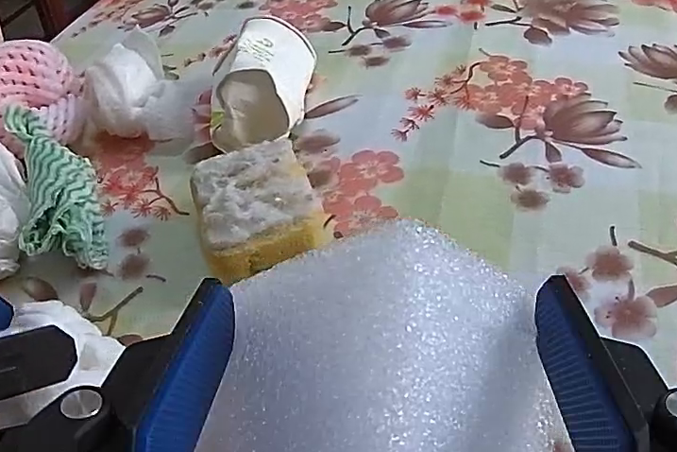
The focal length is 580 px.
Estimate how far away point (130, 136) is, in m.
0.319
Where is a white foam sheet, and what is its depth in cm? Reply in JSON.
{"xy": [383, 407], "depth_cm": 10.1}
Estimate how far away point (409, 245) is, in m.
0.122
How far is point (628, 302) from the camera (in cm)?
21.0
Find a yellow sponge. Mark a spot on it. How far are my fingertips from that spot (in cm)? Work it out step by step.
Where the fingertips would meet: at (390, 307), depth ≈ 12.9 cm
Yellow sponge: at (258, 206), depth ≈ 22.9 cm
Forward = object depth - fingertip depth = 22.9 - 12.9 = 10.0 cm
Right of the fingertips ≈ -5.2 cm
Down from the fingertips ≈ -1.2 cm
Distance = √(forward² + right² + down²) = √(10.0² + (-5.2)² + (-1.2)²) = 11.3 cm
